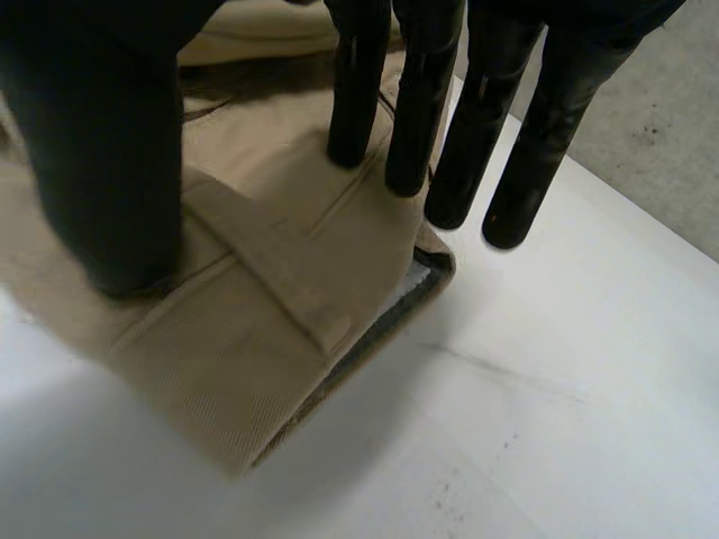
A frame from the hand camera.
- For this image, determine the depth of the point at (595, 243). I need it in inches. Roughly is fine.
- Roughly 13 inches.
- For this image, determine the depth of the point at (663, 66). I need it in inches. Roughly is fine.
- Roughly 20 inches.
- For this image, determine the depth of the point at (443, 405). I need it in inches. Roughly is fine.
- Roughly 6 inches.
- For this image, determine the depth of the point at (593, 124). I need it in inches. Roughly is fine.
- Roughly 22 inches.
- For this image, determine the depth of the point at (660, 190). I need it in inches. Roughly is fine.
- Roughly 21 inches.
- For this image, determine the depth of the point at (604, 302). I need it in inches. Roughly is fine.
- Roughly 10 inches.
